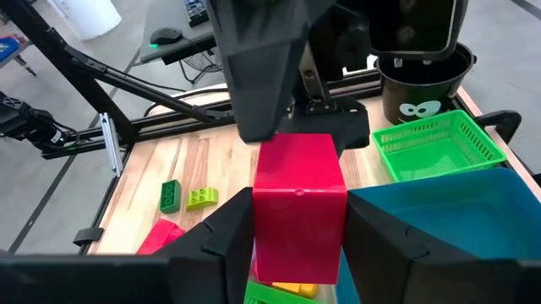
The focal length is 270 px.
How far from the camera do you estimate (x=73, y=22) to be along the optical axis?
354.4 cm

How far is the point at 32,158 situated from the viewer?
2.325 meters

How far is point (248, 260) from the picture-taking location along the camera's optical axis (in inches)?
3.51

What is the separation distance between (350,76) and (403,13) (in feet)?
1.687

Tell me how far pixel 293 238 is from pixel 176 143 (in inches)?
24.45

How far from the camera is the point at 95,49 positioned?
3.463 metres

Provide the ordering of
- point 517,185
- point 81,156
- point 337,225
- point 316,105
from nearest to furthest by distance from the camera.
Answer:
1. point 337,225
2. point 316,105
3. point 517,185
4. point 81,156

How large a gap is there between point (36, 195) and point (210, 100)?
6.724ft

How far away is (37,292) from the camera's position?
0.119 feet

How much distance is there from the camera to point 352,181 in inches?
19.05

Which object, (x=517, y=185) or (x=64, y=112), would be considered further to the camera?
(x=64, y=112)

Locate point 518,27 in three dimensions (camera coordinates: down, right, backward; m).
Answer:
(-0.881, 1.725, -1.904)

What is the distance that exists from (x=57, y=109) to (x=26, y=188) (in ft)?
3.483

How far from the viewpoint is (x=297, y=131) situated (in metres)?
0.174

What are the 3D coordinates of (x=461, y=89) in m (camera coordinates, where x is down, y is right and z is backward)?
(-0.130, 0.381, -0.546)

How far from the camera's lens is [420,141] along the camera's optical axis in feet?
1.592

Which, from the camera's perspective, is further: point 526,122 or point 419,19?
point 526,122

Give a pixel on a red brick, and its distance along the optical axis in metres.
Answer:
[297,203], 0.092 metres
